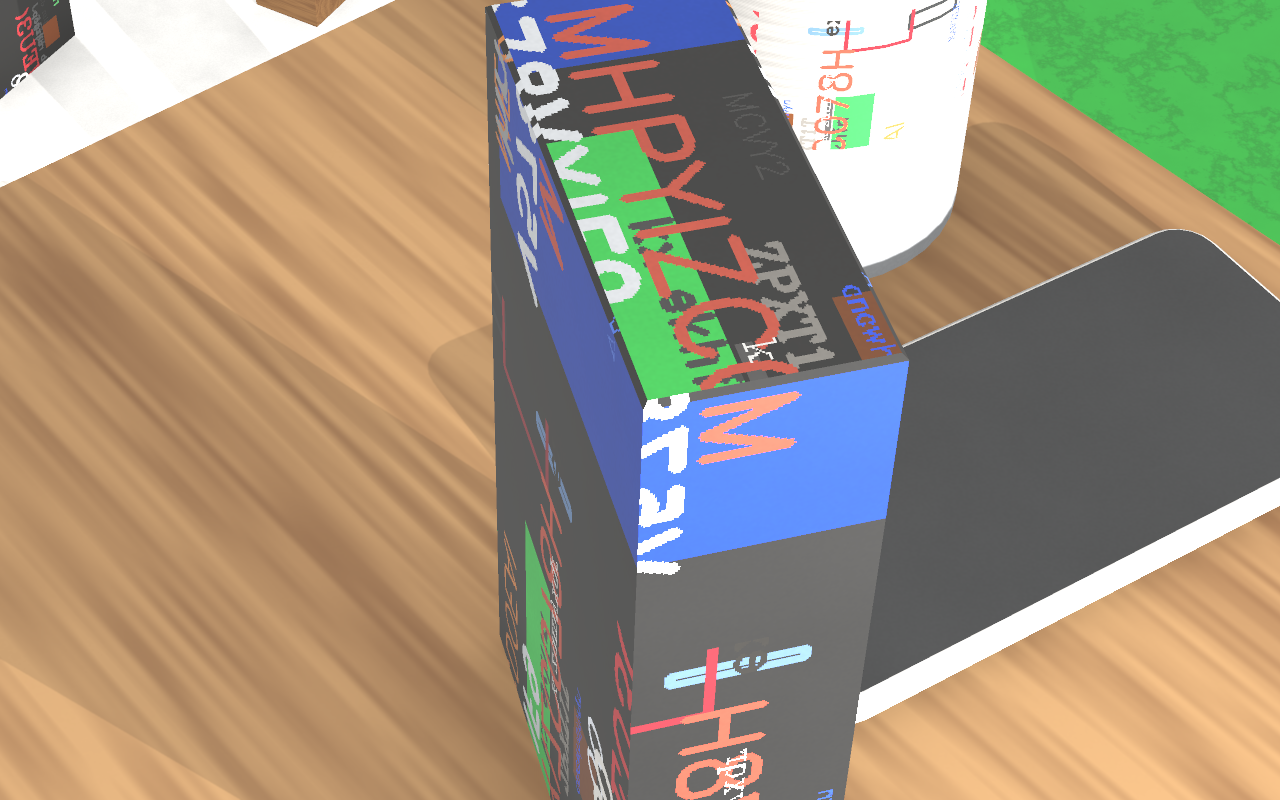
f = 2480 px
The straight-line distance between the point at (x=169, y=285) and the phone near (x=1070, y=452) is 19.9 cm.
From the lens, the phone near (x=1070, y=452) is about 50.7 cm away.
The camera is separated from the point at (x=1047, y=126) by 59.1 cm.
